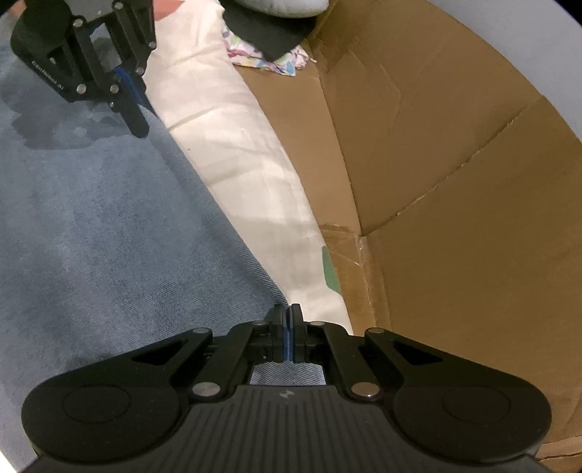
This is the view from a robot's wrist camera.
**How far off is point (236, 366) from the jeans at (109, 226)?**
11.5 cm or so.

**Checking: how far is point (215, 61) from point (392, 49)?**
That's roughly 20.5 cm.

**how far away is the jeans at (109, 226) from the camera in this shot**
Maybe 12.5 cm.

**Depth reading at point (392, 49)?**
I'd say 22.5 cm.

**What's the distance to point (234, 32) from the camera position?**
27.7 cm from the camera.

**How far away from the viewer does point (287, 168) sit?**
Approximately 23.0 cm.

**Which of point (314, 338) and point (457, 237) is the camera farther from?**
It's point (457, 237).

